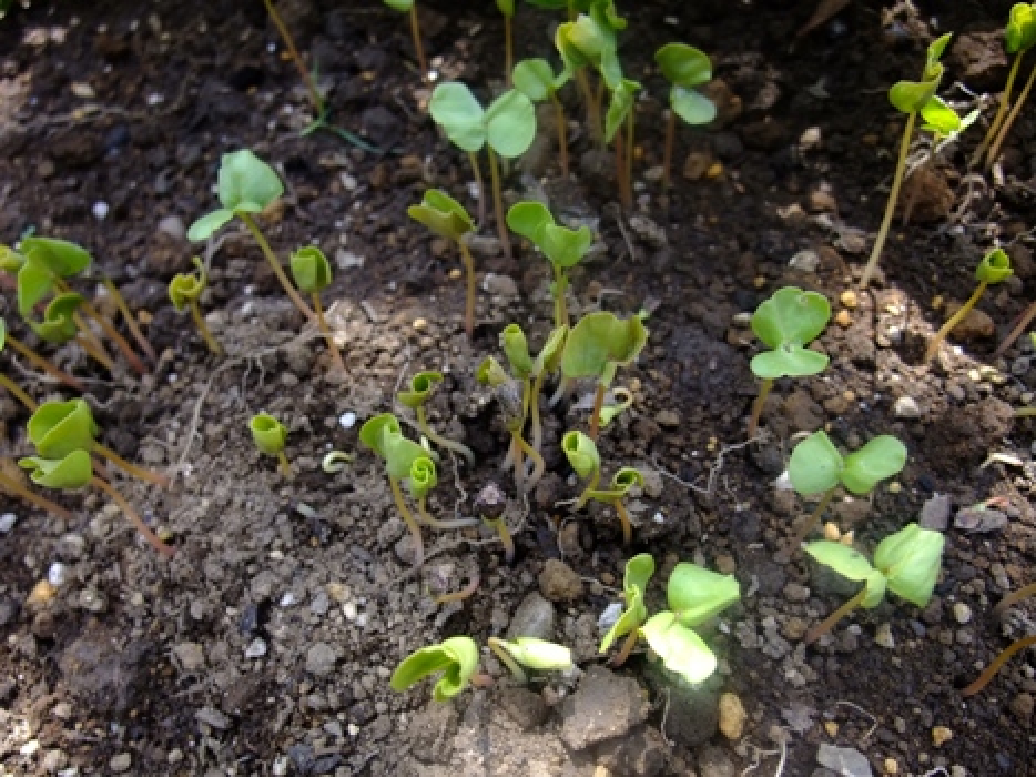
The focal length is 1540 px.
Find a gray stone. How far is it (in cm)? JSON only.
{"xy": [602, 709], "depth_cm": 32.6}
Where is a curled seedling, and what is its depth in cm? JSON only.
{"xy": [245, 205], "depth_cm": 36.1}
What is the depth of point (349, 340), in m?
0.383
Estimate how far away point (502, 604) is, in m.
0.344
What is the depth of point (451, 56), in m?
0.433
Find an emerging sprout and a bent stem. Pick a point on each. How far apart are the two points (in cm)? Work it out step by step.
Emerging sprout: pixel (786, 340), depth ≈ 33.4 cm
Bent stem: pixel (892, 203), depth ≈ 36.7 cm
Difference in the image plane ≈ 4.6 cm
Depth difference = 36.7 − 33.4 = 3.3 cm
Total distance = √(difference in the image plane² + depth difference²) = √(4.6² + 3.3²) = 5.7 cm
